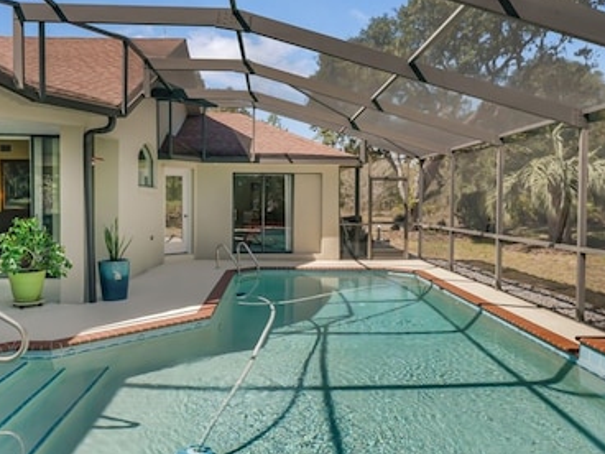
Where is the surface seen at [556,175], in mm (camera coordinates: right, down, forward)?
(7300, -1511, 14446)

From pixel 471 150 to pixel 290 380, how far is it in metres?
9.11

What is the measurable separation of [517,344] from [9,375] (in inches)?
261

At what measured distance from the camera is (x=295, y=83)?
9078 millimetres

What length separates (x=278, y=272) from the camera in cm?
1335

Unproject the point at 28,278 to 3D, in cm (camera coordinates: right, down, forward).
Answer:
(-437, 82, 784)

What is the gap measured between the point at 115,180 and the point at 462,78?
271 inches

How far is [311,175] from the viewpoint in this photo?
50.6 ft

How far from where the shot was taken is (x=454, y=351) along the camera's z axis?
23.3 feet

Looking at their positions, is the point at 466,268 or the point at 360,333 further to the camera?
the point at 466,268

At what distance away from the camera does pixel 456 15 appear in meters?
5.45

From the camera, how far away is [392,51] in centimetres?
720

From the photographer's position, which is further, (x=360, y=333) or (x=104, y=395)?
(x=360, y=333)

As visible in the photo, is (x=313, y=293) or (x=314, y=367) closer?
(x=314, y=367)

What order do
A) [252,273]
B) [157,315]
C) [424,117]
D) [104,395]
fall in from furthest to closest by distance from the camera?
[252,273] → [424,117] → [157,315] → [104,395]

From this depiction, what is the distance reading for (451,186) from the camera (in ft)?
43.7

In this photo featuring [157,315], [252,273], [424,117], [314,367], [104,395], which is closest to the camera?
[104,395]

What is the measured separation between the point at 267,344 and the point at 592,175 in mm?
7993

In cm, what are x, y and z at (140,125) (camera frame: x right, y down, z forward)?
(-386, -241, 1162)

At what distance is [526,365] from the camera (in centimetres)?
651

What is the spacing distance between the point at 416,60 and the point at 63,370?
614 centimetres

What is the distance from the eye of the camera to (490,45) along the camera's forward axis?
255 inches

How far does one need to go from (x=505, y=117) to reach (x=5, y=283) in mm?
10377
